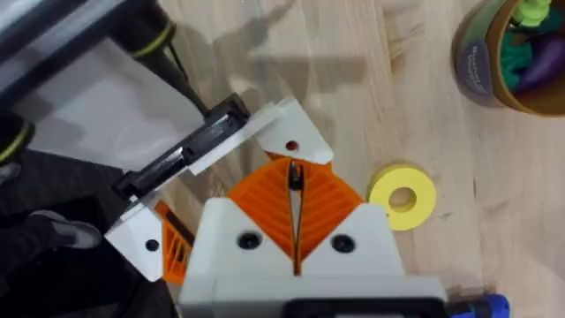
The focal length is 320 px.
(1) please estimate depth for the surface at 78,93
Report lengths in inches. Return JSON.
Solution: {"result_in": 5.1}
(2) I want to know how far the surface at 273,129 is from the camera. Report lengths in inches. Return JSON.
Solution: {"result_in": 8.9}
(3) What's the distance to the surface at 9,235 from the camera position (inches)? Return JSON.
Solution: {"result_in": 41.0}
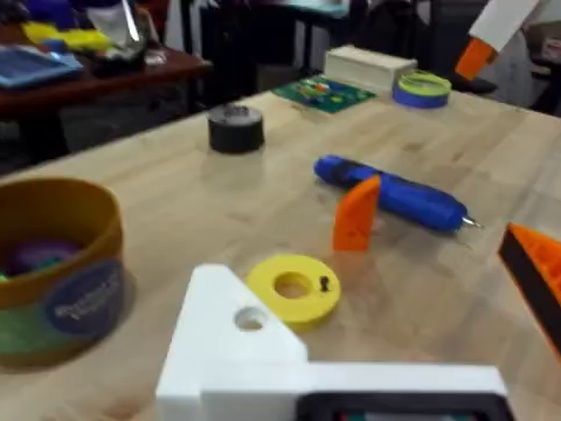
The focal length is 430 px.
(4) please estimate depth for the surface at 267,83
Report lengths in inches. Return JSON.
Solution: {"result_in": 100.2}
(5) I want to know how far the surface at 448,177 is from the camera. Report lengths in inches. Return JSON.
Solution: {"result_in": 24.1}
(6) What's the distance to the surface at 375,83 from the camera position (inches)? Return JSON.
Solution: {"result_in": 36.8}
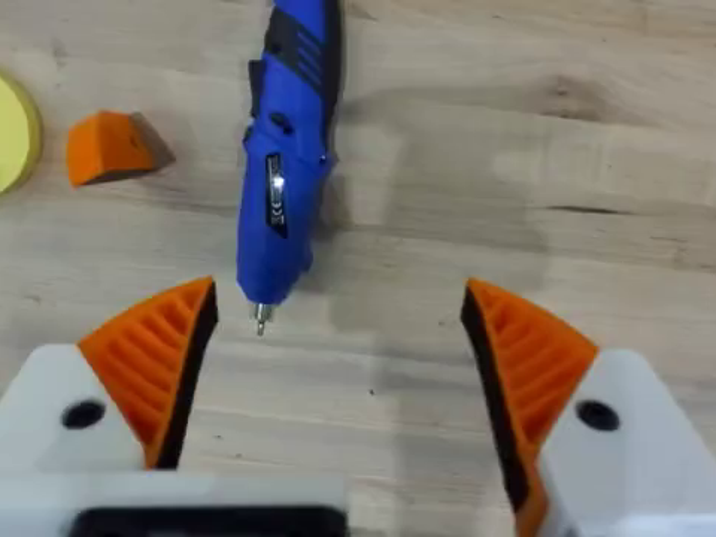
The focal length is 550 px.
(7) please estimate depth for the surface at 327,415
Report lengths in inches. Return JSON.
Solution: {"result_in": 16.0}
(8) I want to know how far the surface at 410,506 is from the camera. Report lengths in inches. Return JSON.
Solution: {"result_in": 16.7}
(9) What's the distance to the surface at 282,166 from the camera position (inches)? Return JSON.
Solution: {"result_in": 12.7}
